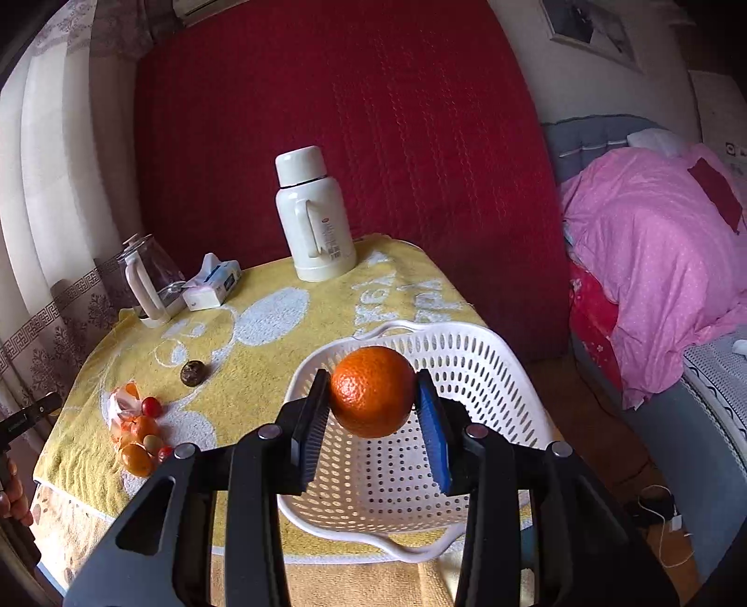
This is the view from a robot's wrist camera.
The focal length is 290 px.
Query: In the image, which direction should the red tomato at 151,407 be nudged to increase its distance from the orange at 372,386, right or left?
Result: left
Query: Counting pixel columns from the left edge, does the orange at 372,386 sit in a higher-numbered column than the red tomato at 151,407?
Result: yes
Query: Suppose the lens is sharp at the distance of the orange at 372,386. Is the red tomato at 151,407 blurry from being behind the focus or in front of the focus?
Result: behind the focus
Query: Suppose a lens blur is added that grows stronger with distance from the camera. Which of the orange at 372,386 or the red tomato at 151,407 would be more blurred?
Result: the red tomato
